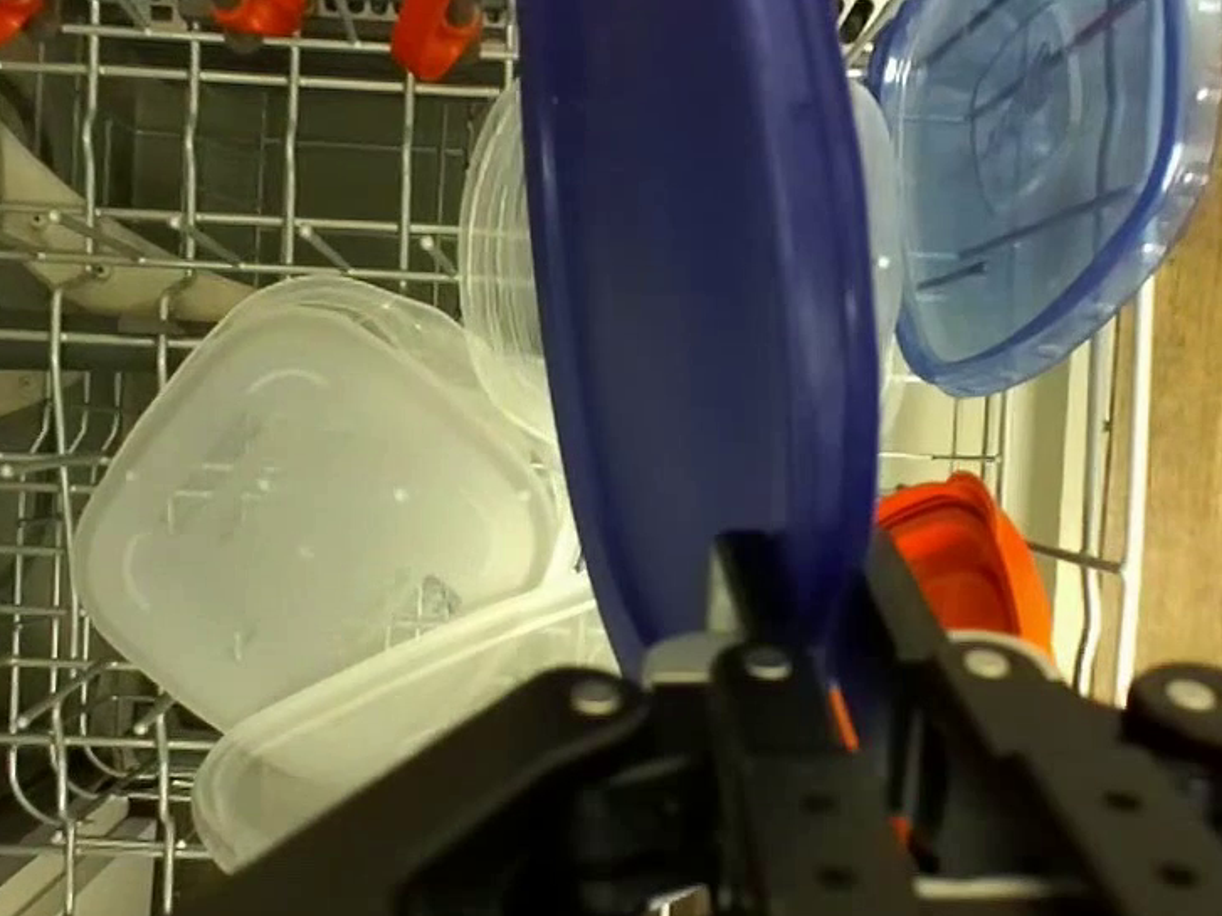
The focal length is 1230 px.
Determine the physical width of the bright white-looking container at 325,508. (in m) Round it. Around 0.15m across.
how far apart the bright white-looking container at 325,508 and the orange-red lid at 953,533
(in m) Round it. approx 0.21m
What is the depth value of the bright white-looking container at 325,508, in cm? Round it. It's about 41cm away.
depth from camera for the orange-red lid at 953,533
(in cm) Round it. Somewhere near 41cm.
